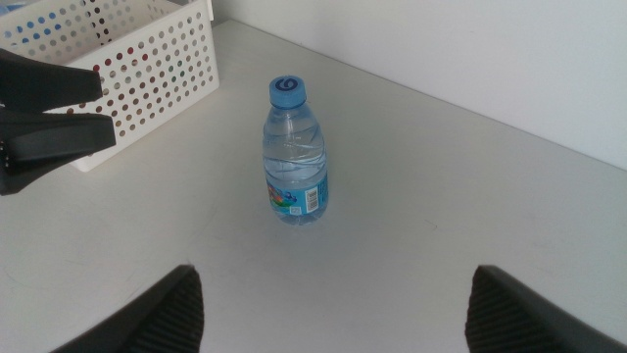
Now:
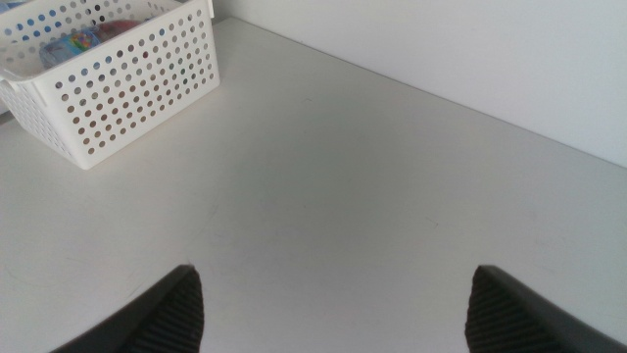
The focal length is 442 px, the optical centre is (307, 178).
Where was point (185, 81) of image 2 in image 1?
[185, 84]
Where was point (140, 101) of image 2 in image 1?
[139, 103]
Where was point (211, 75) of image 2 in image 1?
[210, 78]
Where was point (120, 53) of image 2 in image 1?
[119, 56]
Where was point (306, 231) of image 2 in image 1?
[305, 233]
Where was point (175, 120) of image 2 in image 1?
[175, 122]
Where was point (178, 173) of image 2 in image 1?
[178, 175]
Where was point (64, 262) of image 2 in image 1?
[63, 264]
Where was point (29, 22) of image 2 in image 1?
[29, 24]
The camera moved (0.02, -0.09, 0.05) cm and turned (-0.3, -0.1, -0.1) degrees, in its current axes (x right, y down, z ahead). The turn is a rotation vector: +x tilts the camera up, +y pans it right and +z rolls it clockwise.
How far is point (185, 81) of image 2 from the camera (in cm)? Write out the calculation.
Same point in image 1: (185, 84)
Lens distortion: small
Without the rotation = (185, 84) rotated by (0.3, 0.1, 0.1) degrees = (186, 81)
Parallax in x = 186 − 185 = 1 px, too small to triangulate
Estimated depth ≈ 60.9 cm
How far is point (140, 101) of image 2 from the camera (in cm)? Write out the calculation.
Same point in image 1: (139, 103)
Lens distortion: small
Without the rotation = (139, 103) rotated by (0.3, 0.1, 0.1) degrees = (140, 100)
Parallax in y = 100 − 101 = -1 px, too small to triangulate
Estimated depth ≈ 56.0 cm
